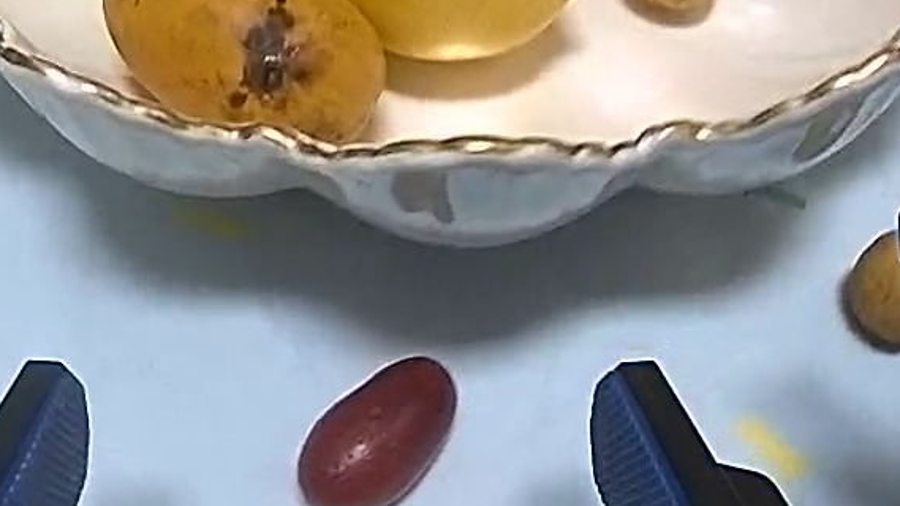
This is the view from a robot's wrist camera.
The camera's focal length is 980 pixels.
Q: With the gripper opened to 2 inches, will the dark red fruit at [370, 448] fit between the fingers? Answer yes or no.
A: yes
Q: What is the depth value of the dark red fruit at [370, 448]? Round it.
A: approximately 6 inches
